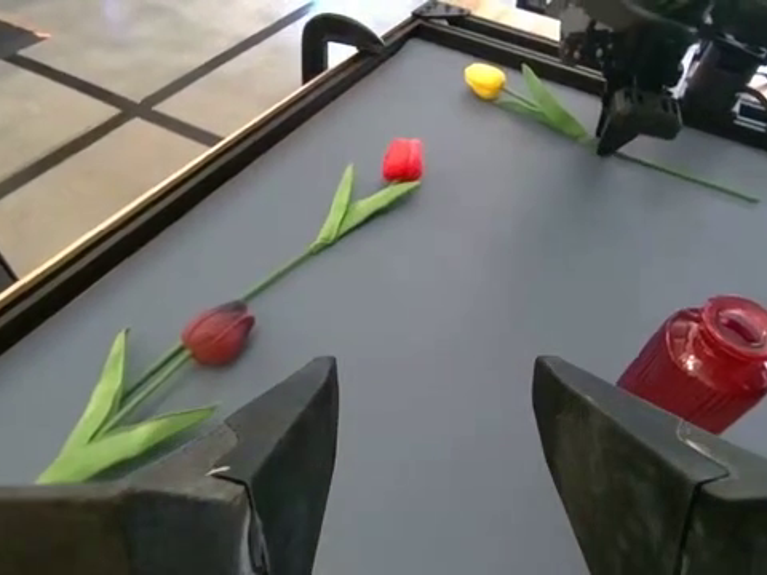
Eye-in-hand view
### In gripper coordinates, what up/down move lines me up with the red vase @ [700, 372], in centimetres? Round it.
The gripper should go 6 centimetres down.

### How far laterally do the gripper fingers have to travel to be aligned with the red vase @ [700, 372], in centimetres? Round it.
13 centimetres right, more or less.

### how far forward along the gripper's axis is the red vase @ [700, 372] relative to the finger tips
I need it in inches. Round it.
Something like 4 inches.

